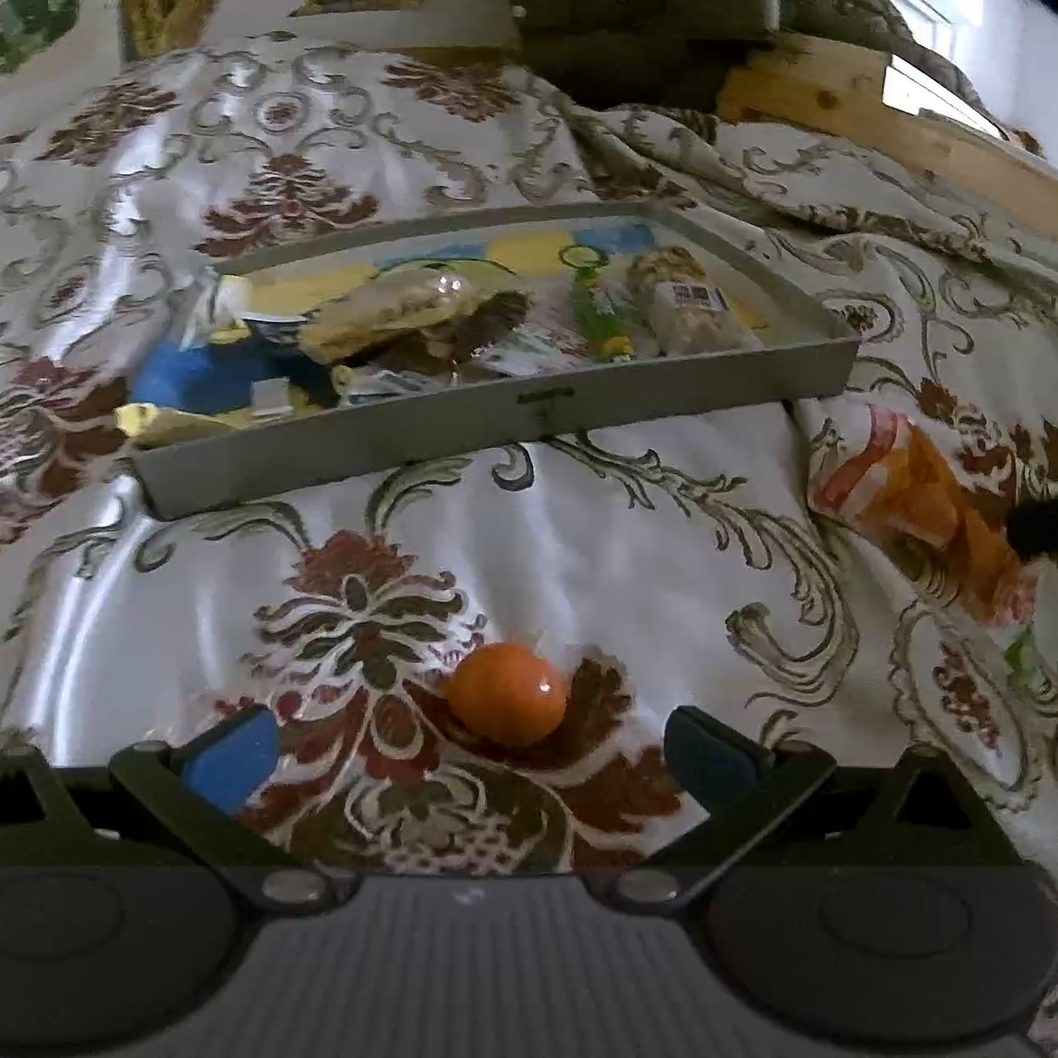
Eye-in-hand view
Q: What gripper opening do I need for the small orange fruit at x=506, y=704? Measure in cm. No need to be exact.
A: Roughly 3 cm.
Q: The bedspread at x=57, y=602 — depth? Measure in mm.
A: 153 mm or so.
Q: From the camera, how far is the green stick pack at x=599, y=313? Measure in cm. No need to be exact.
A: 29 cm.
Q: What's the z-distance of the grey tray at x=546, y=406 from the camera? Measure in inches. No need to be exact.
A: About 9 in.
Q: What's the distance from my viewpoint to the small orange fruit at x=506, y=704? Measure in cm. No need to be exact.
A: It's 17 cm away.
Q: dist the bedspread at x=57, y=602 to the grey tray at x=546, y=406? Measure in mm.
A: Around 196 mm, point to point.
